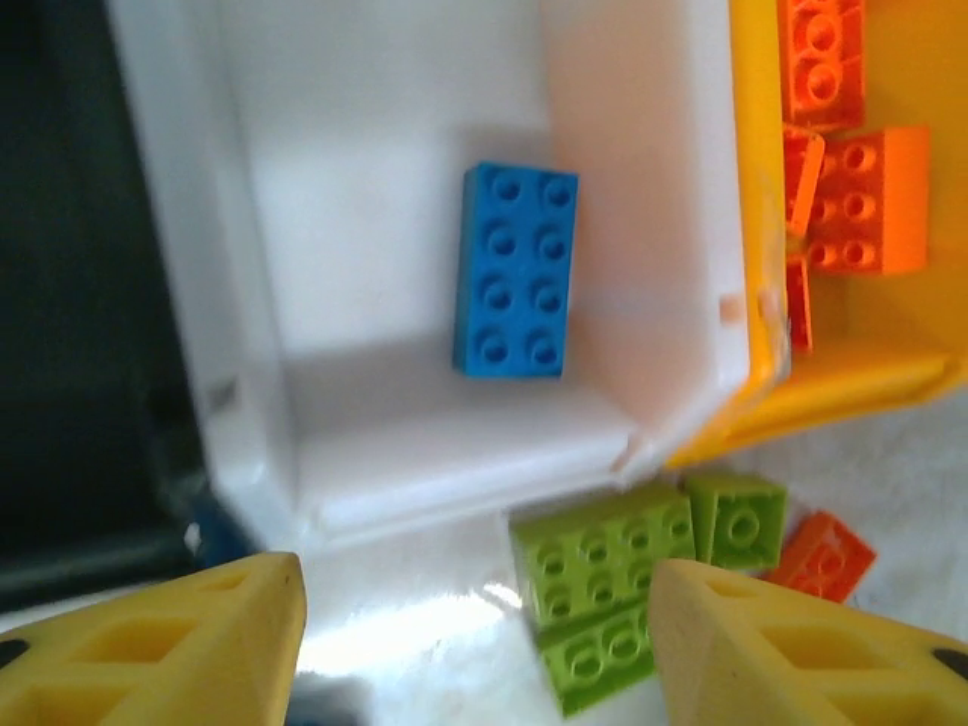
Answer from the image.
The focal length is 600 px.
compared to the white bin at (310, 129), the larger green lego at (590, 555) is more to the right in this shot.
Carrying the small lime green brick at (737, 507) to the larger green lego at (590, 555) means a horizontal move to the left in the frame.
direction to move the blue lego at (519, 207) to reach the small lime green brick at (737, 507), left or right: right
The blue lego at (519, 207) is the target; the vertical direction the larger green lego at (590, 555) needs to travel in the image is up.
The way the blue lego at (519, 207) must go, vertically in the frame, to land at the small lime green brick at (737, 507) is down.
